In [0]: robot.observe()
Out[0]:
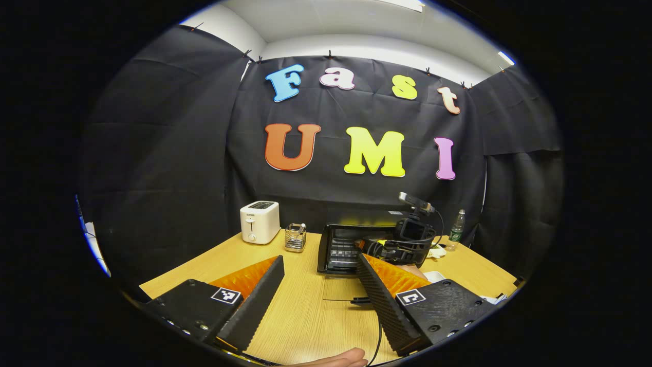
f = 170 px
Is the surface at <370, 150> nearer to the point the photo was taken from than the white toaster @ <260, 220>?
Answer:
no
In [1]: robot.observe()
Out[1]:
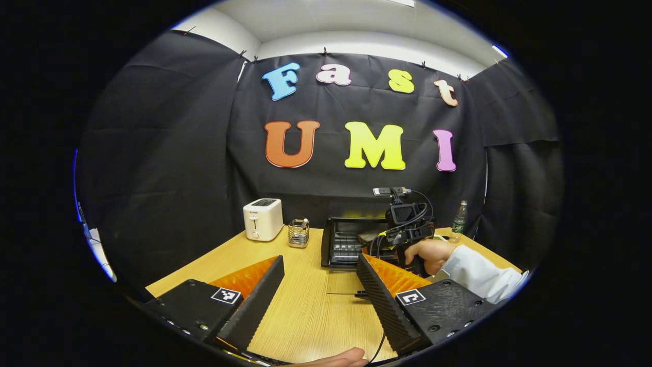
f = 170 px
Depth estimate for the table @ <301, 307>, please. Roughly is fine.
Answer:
roughly 0.25 m
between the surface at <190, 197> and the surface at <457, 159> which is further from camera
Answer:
the surface at <457, 159>
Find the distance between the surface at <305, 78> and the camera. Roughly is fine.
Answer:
roughly 0.82 m
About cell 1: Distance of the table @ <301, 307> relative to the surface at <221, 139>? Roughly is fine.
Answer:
roughly 0.92 m
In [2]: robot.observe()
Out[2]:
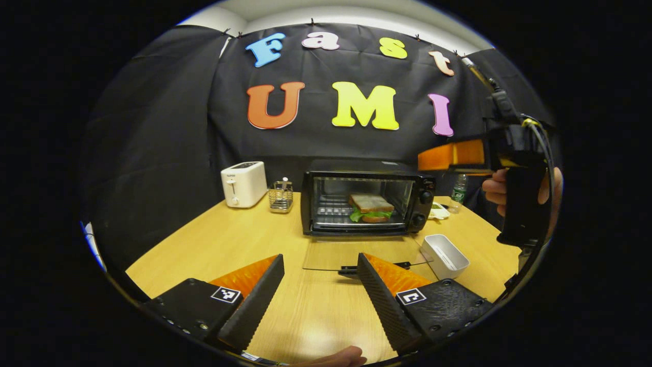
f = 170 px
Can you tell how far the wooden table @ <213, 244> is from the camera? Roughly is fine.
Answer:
roughly 0.31 m
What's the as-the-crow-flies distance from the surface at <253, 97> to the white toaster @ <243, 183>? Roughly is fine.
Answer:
roughly 0.54 m
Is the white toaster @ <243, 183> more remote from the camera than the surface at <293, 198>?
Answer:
no
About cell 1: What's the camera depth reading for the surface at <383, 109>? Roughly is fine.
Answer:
roughly 0.80 m
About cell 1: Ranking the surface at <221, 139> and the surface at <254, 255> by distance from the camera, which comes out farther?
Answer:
the surface at <221, 139>
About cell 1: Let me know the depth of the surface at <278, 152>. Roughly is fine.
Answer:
roughly 0.83 m
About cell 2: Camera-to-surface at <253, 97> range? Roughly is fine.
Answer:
roughly 0.67 m
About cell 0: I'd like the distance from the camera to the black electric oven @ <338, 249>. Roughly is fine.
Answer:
roughly 0.50 m
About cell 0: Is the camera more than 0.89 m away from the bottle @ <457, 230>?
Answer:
no
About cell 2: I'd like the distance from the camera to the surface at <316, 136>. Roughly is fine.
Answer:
roughly 0.71 m
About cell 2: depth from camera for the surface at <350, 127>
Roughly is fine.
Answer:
roughly 0.70 m
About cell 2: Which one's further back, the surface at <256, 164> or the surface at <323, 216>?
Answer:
the surface at <256, 164>
